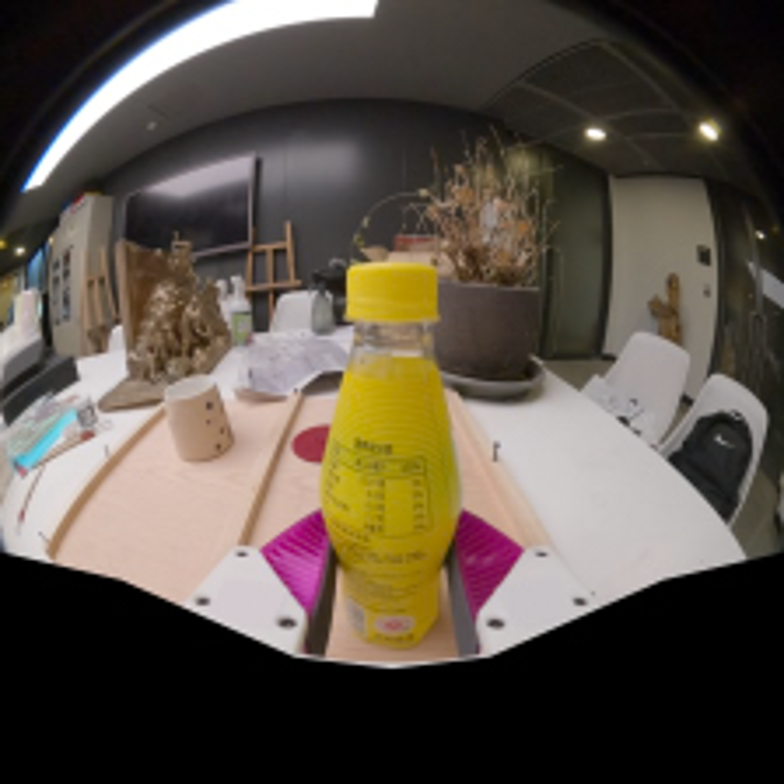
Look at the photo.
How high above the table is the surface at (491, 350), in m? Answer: Roughly 0.092 m.
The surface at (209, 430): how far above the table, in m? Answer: Roughly 0.040 m.
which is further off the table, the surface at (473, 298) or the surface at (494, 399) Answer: The surface at (473, 298).
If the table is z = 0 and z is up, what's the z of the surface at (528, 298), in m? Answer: Roughly 0.191 m.
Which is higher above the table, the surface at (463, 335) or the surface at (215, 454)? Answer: The surface at (463, 335).
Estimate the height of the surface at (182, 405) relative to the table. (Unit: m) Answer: Roughly 0.082 m.
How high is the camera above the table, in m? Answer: Roughly 0.228 m.
